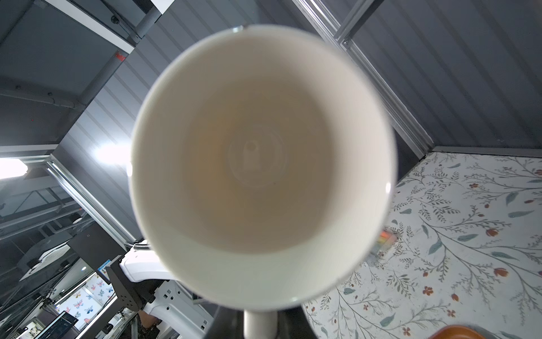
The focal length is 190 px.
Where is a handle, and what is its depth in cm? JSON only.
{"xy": [260, 323], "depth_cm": 6.1}
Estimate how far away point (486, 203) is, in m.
0.39
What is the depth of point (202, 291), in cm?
6.0
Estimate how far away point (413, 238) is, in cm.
44.6
